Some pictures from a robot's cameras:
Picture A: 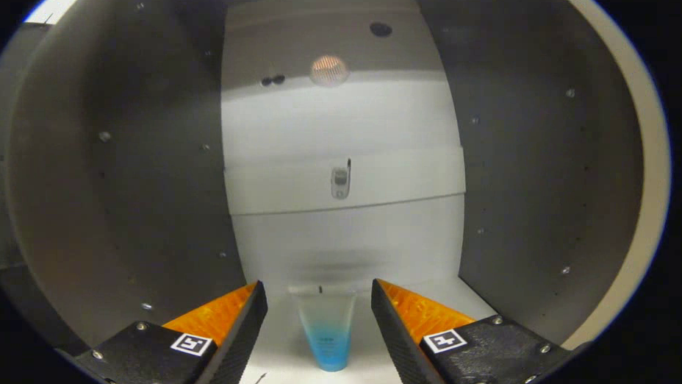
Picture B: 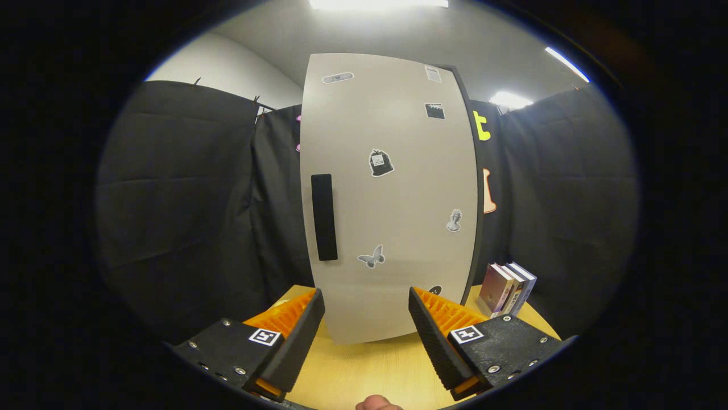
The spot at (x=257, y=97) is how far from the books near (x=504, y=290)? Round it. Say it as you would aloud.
one hundred ninety-three centimetres
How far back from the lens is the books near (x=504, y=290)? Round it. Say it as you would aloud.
forty-one centimetres
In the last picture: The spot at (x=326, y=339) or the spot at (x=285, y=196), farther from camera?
the spot at (x=285, y=196)
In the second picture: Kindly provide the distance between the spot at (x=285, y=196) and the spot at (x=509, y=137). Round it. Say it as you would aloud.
one hundred fifty-two centimetres
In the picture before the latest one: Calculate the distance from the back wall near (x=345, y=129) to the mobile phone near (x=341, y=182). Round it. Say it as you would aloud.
eight centimetres
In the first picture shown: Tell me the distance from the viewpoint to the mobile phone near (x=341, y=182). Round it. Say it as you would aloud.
thirty-one centimetres
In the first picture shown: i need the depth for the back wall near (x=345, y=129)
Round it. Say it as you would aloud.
thirty-one centimetres
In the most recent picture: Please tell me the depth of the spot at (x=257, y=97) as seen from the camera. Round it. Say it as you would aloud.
ninety-nine centimetres
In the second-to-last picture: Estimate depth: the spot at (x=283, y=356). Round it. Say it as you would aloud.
twenty centimetres
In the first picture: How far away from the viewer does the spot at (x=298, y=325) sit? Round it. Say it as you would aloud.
twenty-six centimetres
